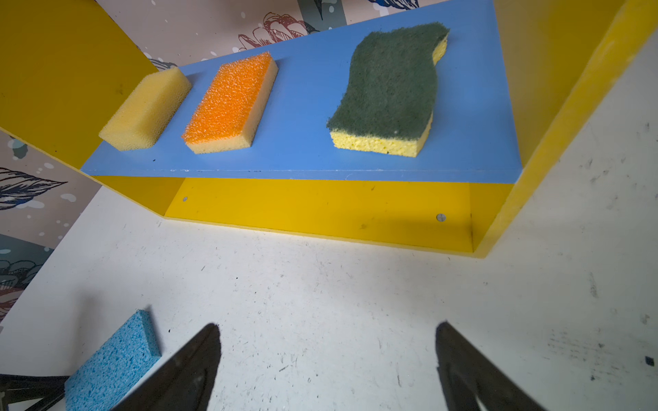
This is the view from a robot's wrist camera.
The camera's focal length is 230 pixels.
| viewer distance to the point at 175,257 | 38cm |
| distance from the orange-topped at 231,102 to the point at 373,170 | 16cm |
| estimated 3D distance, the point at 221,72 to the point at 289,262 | 23cm |
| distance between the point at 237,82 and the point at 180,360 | 25cm |
